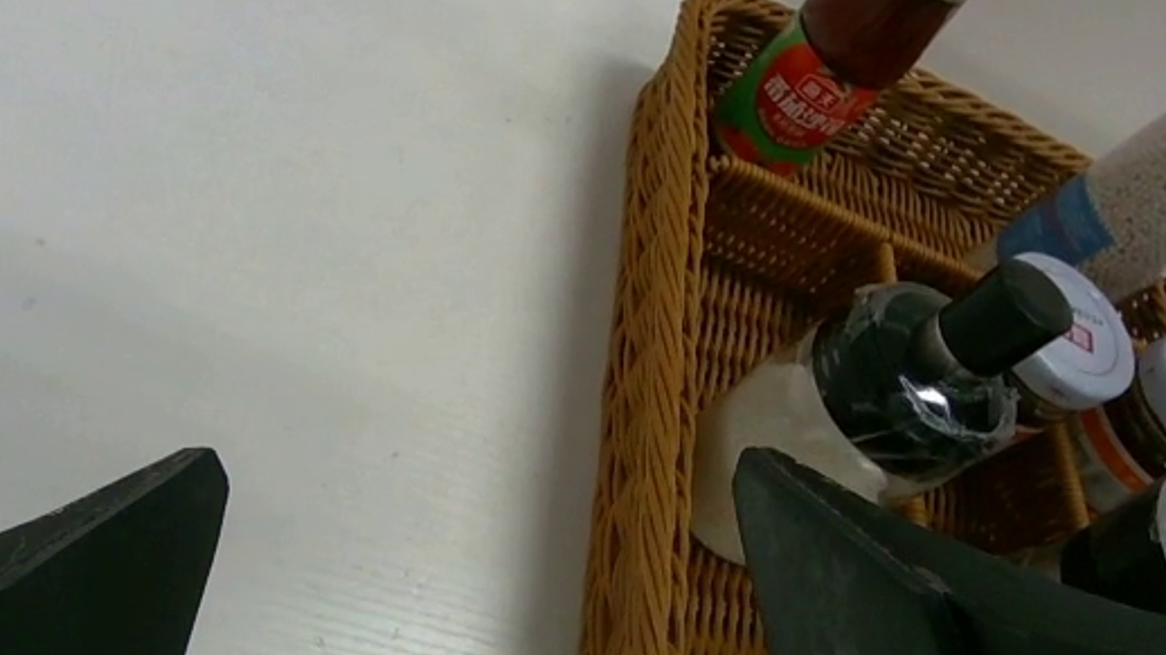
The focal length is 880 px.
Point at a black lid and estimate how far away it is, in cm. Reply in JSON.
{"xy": [1011, 313], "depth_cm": 22.9}
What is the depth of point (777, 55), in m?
0.381
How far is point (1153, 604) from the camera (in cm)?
22.8
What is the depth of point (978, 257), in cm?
43.9
